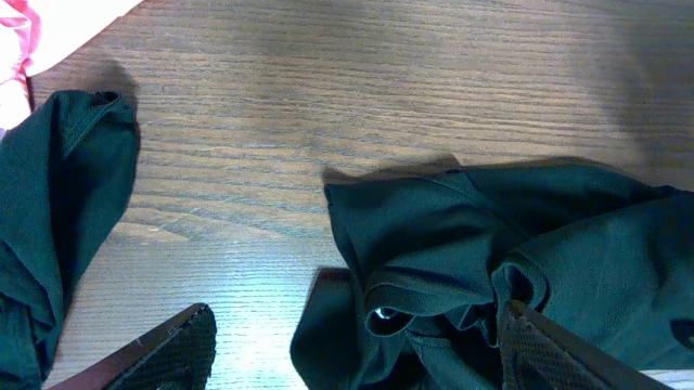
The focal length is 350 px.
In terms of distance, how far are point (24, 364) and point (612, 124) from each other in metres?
0.488

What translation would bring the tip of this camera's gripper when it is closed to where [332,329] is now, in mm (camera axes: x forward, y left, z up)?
(176, 13, -70)

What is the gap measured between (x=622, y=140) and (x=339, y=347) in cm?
30.7

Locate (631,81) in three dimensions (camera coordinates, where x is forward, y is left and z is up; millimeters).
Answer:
(316, -255, 103)

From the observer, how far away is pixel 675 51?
12.64 inches

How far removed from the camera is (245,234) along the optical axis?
27.1 cm

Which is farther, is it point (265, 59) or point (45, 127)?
point (265, 59)

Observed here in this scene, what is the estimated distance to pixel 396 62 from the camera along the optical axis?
28.5 centimetres

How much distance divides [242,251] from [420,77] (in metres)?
0.199

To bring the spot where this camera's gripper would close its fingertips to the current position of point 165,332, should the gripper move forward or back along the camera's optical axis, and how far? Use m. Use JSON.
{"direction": "back", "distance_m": 0.020}

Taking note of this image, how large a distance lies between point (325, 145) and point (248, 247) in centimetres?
9.9

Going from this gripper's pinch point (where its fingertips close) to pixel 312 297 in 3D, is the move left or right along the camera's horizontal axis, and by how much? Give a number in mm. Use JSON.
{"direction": "left", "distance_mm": 28}

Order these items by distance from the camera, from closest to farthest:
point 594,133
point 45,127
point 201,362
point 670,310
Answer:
1. point 201,362
2. point 45,127
3. point 670,310
4. point 594,133

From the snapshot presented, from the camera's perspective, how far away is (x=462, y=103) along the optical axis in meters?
0.293

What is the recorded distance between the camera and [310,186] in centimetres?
27.7

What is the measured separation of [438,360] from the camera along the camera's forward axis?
234mm

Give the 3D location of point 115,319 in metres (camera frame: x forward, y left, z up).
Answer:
(0.258, 0.174, -0.092)

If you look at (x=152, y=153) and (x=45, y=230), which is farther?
(x=152, y=153)

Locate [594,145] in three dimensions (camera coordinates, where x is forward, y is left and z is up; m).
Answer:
(0.312, -0.219, 0.044)

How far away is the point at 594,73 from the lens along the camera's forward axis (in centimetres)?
31.0

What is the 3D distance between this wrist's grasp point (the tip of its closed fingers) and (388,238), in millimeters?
174

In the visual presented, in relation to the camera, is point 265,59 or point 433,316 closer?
point 433,316

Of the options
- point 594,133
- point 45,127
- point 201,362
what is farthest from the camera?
point 594,133

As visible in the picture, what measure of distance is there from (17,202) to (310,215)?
0.569 ft

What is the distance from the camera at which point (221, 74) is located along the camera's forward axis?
265 mm

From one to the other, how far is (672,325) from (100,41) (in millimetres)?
457

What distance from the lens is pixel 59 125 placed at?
199 millimetres
